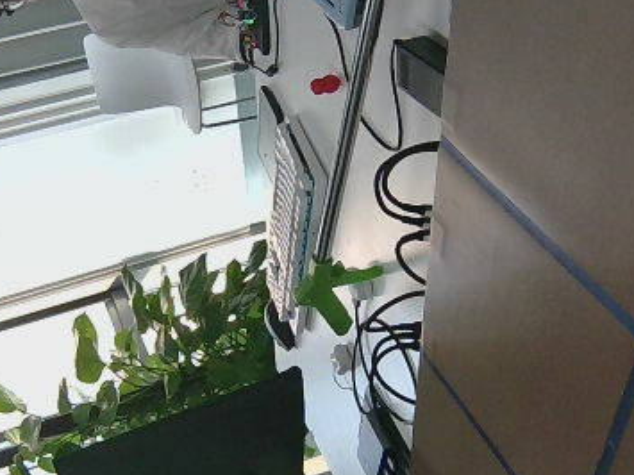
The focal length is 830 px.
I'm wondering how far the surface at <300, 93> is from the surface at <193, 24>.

Around 19.6 inches.

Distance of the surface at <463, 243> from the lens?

I'd estimate 26.2 inches.

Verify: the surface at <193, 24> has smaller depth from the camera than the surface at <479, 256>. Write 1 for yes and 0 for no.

0

